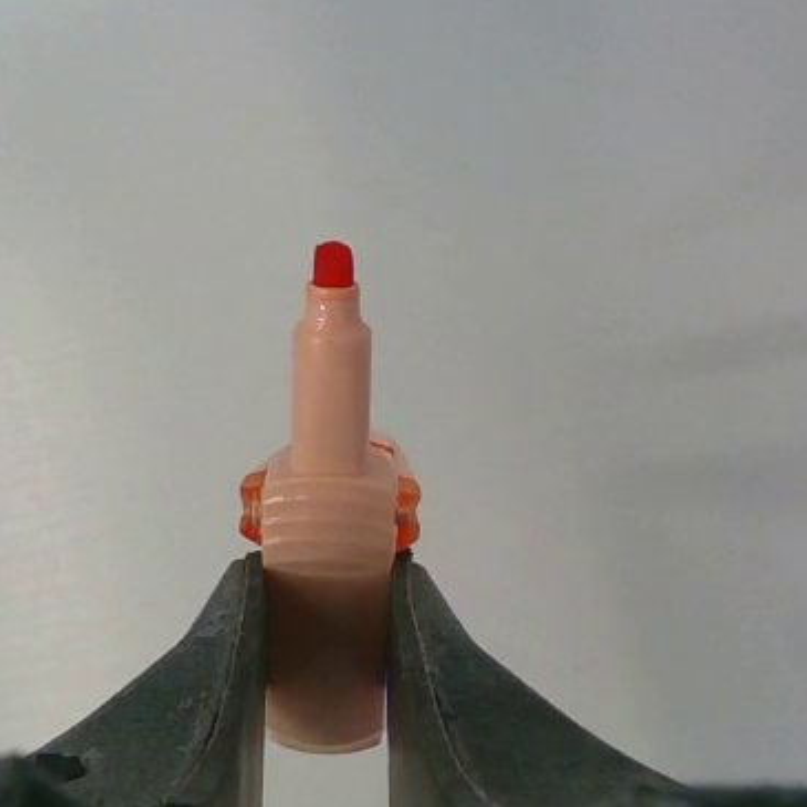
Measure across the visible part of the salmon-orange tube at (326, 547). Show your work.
True size ≈ 7.3 cm
Endpoints: (316, 753), (343, 245)
Size in pixels = √((343 - 316)² + (753 - 245)²) = 509 px
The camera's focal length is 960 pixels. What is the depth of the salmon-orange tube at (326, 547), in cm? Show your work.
Distance = focal length · true size / size in pixels = 960 · 7.3 / 509 = 13.8 cm
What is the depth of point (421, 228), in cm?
32.2
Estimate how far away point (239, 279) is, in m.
0.324
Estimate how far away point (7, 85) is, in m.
0.347
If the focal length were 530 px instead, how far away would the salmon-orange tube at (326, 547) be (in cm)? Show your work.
Distance = focal length · true size / size in pixels = 530 · 7.3 / 509 = 7.6 cm
